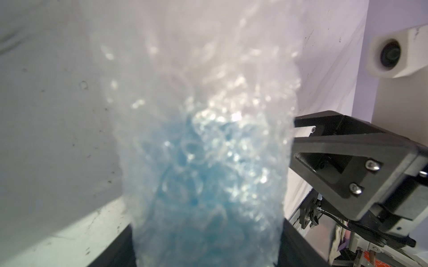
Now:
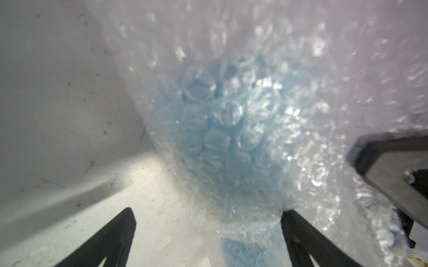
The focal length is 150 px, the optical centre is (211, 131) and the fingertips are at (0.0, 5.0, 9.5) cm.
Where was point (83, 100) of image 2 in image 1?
[86, 157]
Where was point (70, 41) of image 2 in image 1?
[73, 107]
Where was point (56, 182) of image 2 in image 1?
[65, 236]
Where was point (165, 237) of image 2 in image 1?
out of view
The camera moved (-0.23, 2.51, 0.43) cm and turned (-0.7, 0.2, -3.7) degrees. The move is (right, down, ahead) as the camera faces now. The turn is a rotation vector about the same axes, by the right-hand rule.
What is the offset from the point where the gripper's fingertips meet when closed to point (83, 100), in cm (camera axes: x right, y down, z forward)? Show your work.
Same point in image 1: (86, 157)
Lens distortion: small, but non-square pixels can throw off triangulation
Depth by eye ≈ 8.6 cm
Right of the camera ≈ -7.3 cm
Down from the camera ≈ -1.6 cm
From the fingertips = (right, down, depth) − fingertips = (-7.3, -1.6, 8.6) − (0.0, 5.0, 9.5) = (-7.3, -6.6, -0.9) cm
Between the fingers? no
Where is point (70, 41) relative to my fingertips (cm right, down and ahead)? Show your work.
Same point in image 1: (73, 107)
Lens distortion: small
Without the rotation = (73, 107) rotated by (0.7, -0.2, 3.7) degrees = (74, 96)
Shift in y = 96 − 41 = 55 px
Pixels from centre = 96 − 131 = -35 px
Depth = (focal length × move down − pixels from centre × move ahead) / shift = (150 × 2.51 − (-35) × 0.43) / 55 = (376.5 − (-15.05)) / 55 = 391.55 / 55 = 7.1 cm
Right of the camera ≈ -6.7 cm
Down from the camera ≈ -4.0 cm
From the fingertips = (right, down, depth) − fingertips = (-6.7, -4.0, 7.1) − (0.0, 5.0, 9.5) = (-6.7, -9.0, -2.4) cm
Between the fingers? no
